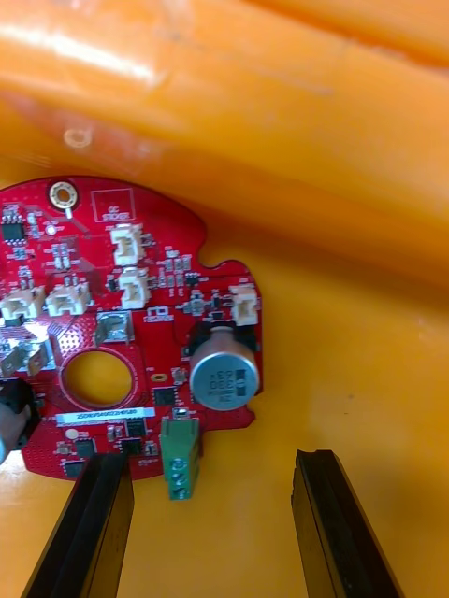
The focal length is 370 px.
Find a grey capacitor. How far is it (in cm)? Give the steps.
Pixel: (220, 372)
Endpoints: (198, 401), (246, 347)
Apparent size = √((246 − 198)² + (401 − 347)²) = 72 px
Physical size ≈ 1.7 cm
Distance from the camera = focal length × physical size ÷ apparent size = 370 × 1.7 ÷ 72 = 8.7 cm
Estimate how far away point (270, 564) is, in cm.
12.5
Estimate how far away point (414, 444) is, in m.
0.118
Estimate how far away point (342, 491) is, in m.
0.091
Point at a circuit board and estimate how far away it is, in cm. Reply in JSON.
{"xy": [69, 268], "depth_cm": 9.1}
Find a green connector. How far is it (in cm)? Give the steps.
Pixel: (180, 445)
Endpoints: (179, 420), (179, 499)
Apparent size = 499 − 420 = 79 px
Physical size ≈ 2.1 cm
Distance from the camera = focal length × physical size ÷ apparent size = 370 × 2.1 ÷ 79 = 9.8 cm
